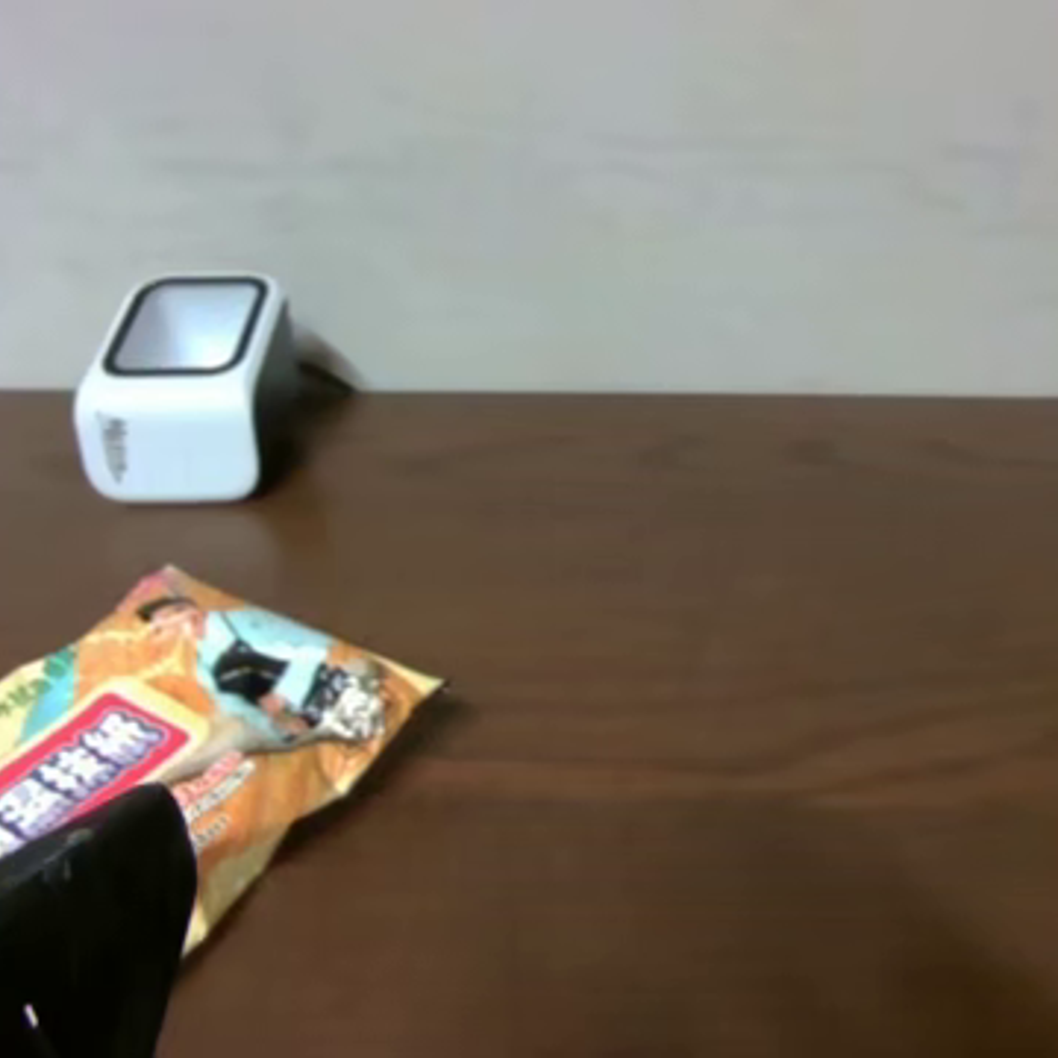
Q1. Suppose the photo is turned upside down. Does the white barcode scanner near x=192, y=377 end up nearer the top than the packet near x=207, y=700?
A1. No.

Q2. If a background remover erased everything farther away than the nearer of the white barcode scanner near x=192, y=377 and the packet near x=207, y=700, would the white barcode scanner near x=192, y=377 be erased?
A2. Yes.

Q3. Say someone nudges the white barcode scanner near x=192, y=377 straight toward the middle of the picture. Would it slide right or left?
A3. Right.

